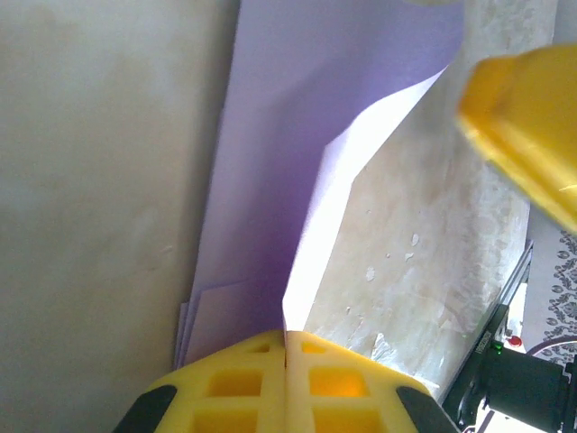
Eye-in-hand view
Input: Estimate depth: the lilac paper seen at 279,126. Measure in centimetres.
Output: 9.4 centimetres
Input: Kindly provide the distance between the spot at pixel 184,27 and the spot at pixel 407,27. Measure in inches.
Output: 4.3 inches
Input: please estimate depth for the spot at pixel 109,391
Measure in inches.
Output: 2.8 inches
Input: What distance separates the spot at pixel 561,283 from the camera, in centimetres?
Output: 56.1 centimetres
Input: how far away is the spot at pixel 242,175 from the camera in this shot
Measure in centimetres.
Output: 8.8 centimetres
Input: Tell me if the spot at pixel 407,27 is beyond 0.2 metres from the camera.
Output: no
